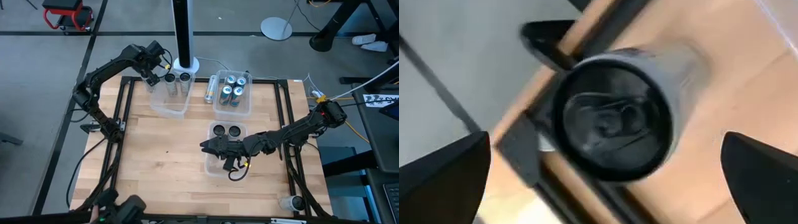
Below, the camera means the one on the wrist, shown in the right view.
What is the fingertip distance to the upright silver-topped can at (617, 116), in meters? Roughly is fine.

~0.03 meters

